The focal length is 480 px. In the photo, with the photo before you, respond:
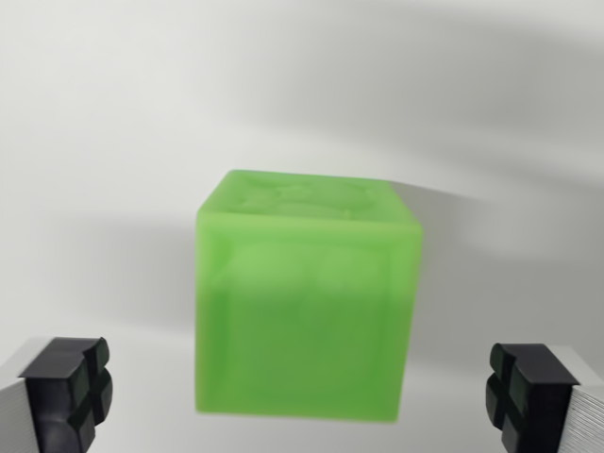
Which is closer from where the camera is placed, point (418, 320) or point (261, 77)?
point (261, 77)

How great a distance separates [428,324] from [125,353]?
4.28 inches

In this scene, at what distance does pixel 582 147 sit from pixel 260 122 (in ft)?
0.335

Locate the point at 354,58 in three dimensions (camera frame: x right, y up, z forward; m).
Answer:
(0.014, 0.051, 0.145)

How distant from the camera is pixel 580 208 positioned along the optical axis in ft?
0.516

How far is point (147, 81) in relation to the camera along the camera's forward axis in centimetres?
14.7

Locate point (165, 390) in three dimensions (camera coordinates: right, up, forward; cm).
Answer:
(-5.3, -6.0, 17.7)

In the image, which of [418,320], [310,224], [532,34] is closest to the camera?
[310,224]

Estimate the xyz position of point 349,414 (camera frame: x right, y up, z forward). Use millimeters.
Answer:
(10, -47, 122)

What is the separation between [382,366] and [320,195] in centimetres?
4.7

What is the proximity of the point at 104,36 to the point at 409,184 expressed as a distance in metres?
0.104

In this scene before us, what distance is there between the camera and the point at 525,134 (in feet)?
0.495

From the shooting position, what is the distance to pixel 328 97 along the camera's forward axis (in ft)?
0.486

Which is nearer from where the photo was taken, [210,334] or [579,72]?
[210,334]

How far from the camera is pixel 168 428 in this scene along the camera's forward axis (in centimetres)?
18.2

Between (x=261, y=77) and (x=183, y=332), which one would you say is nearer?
(x=261, y=77)

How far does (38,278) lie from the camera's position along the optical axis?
0.165 m

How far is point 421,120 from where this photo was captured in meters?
0.150

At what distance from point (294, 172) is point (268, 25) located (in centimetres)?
4.4

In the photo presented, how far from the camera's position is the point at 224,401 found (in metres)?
0.120

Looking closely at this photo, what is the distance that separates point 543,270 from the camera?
16.3 centimetres

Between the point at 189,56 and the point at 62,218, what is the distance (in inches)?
2.68

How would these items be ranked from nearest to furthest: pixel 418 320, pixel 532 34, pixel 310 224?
pixel 310 224 → pixel 532 34 → pixel 418 320
